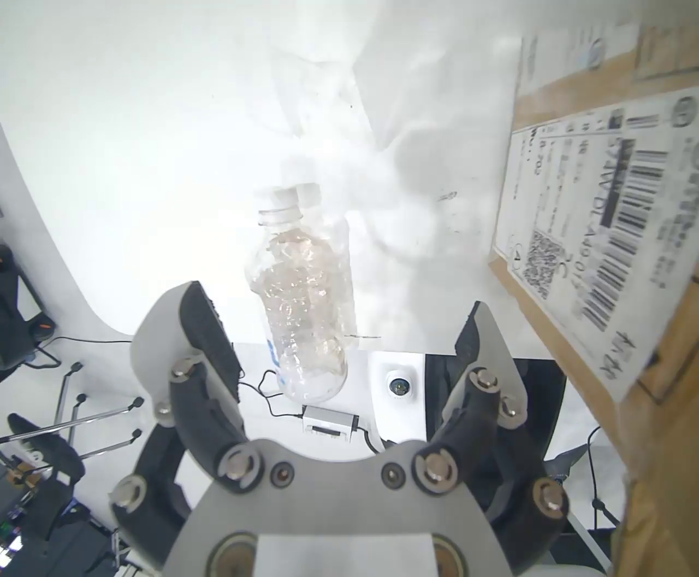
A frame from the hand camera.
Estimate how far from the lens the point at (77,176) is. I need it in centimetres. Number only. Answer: 24.0
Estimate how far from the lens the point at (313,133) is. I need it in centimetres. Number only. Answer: 18.5
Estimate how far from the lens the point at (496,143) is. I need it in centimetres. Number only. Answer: 16.5
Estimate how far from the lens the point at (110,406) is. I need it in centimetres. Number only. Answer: 161.7
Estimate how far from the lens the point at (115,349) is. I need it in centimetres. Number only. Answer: 135.0
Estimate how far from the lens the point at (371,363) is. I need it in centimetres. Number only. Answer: 65.3
